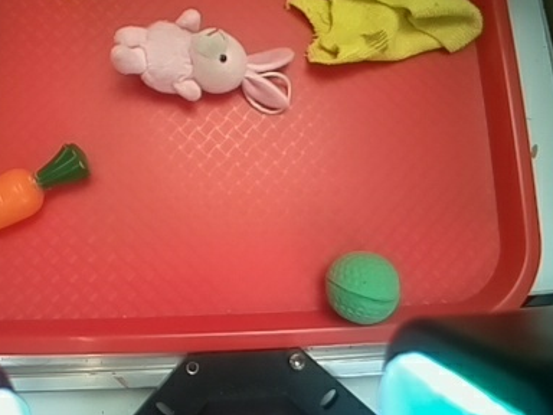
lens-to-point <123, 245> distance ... 274mm
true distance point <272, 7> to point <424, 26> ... 93mm
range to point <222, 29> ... 290mm
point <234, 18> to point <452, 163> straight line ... 162mm
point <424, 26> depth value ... 299mm
